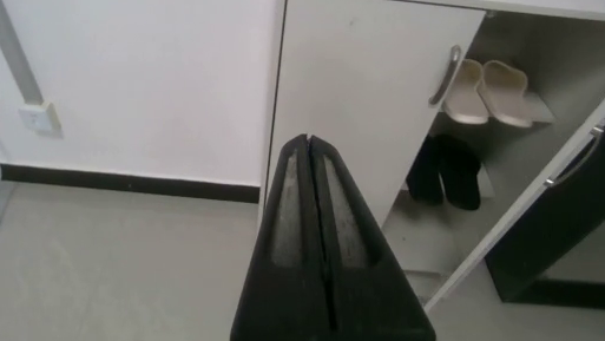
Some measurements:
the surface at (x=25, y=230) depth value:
96.5 centimeters
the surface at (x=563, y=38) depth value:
67.0 centimeters
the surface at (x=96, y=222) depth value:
100.6 centimeters
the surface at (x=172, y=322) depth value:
87.4 centimeters
